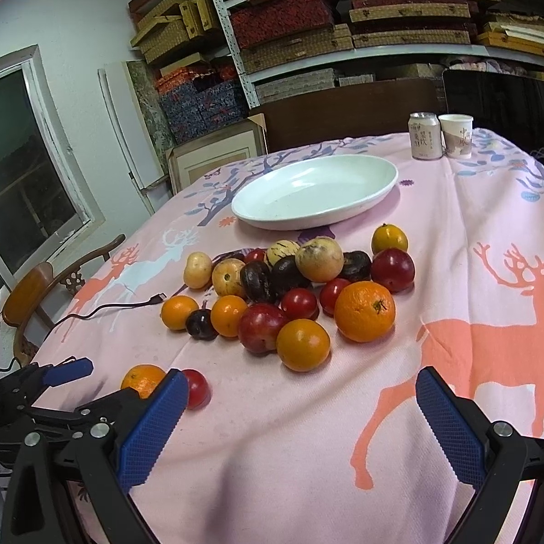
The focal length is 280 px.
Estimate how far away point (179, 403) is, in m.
0.099
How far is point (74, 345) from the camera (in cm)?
30.3
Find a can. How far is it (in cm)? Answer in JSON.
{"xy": [425, 132], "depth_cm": 43.6}
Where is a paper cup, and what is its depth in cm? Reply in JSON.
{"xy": [456, 126], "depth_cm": 40.8}
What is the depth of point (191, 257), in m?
0.314
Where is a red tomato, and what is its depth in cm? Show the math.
Location: (331, 291)
Edges: (322, 310), (340, 278)
Apparent size = √((340 − 322)² + (310 − 278)²) = 37 px
True size ≈ 3.1 cm
Distance from the camera = focal length × true size ÷ apparent size = 280 × 3.1 ÷ 37 = 23.5 cm
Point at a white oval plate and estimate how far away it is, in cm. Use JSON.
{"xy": [326, 190], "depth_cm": 43.3}
